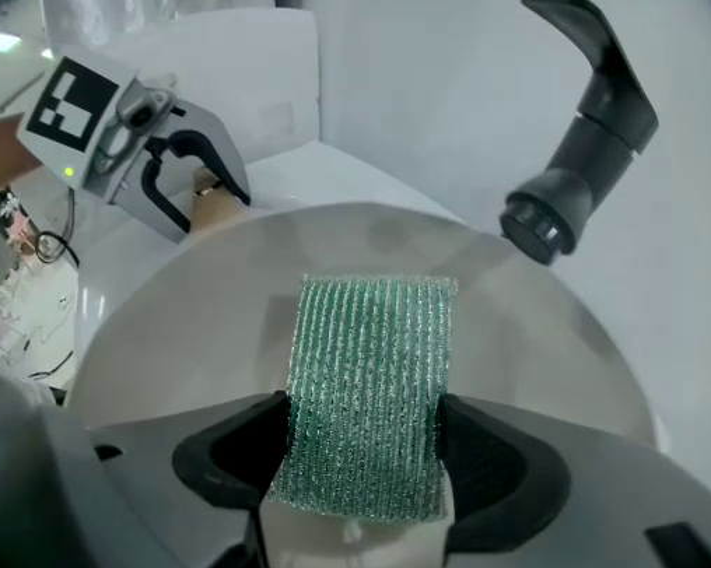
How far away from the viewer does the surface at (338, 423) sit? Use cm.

8.0 centimeters

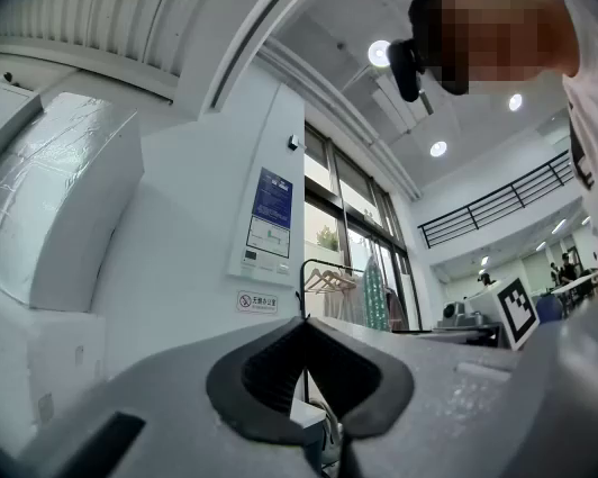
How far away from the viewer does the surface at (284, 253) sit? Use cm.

109.1 centimeters

